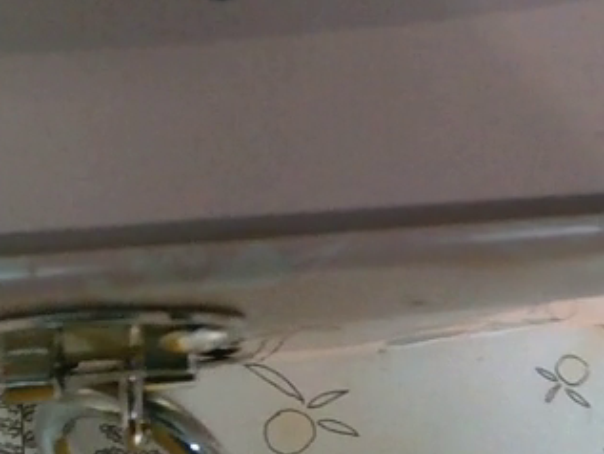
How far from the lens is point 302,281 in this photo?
51mm

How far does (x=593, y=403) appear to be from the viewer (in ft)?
0.42

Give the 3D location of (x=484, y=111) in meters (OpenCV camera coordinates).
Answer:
(0.012, -0.008, 0.049)

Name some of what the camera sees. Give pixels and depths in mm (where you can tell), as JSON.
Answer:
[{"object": "latch", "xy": [80, 342]}, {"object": "pink box", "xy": [338, 113], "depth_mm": 49}]

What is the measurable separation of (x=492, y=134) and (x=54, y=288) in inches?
1.19

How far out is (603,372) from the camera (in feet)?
0.43

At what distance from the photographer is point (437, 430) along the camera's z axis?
127 millimetres

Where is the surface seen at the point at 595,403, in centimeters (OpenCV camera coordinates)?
(5.3, 3.2, 12.9)

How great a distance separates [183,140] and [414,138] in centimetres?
1.5

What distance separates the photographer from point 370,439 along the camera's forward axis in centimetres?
12.5

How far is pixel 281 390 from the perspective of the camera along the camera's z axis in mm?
127

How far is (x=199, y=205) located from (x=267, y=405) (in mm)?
86

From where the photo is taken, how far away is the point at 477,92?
0.05 metres

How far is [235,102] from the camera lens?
0.159 feet

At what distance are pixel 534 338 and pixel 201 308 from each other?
0.09 m
